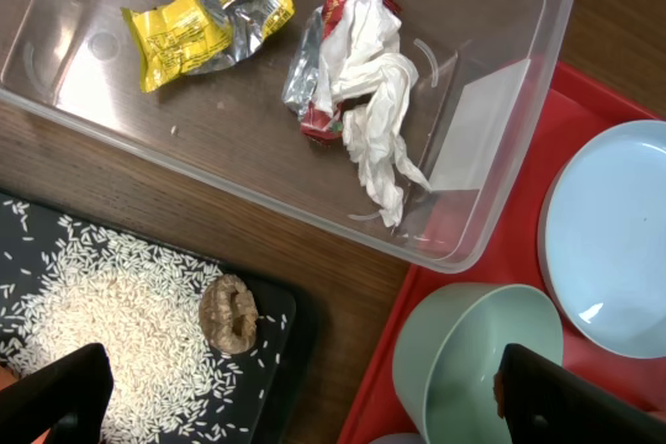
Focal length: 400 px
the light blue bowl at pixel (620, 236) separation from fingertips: 13.7 inches
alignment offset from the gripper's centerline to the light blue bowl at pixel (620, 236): 10.2 inches to the right, then 3.2 inches down
